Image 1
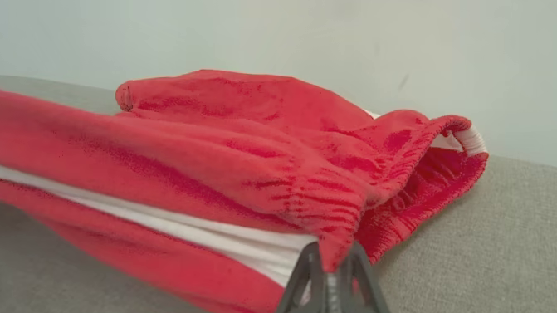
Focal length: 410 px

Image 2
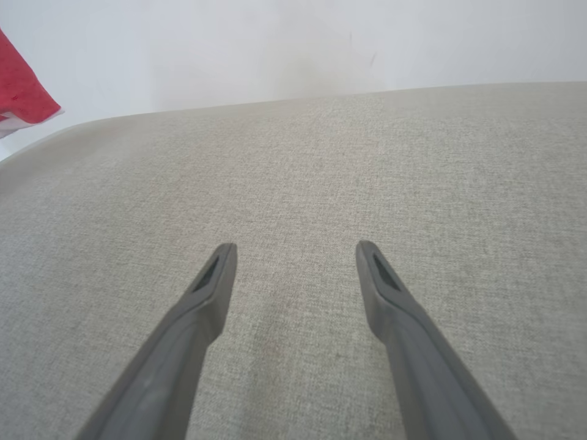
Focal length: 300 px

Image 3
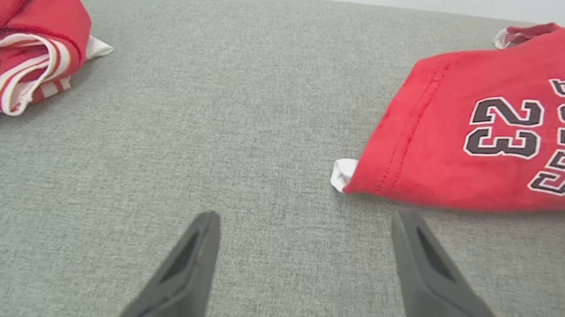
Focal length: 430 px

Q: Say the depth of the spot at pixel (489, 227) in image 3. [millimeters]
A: 192 mm from the camera.
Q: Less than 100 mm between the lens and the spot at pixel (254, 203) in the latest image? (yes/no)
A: No.
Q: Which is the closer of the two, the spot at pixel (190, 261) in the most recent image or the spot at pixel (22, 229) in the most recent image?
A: Looks like the spot at pixel (190, 261) in the most recent image.
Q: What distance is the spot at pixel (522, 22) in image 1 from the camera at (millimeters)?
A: 385 mm or so.
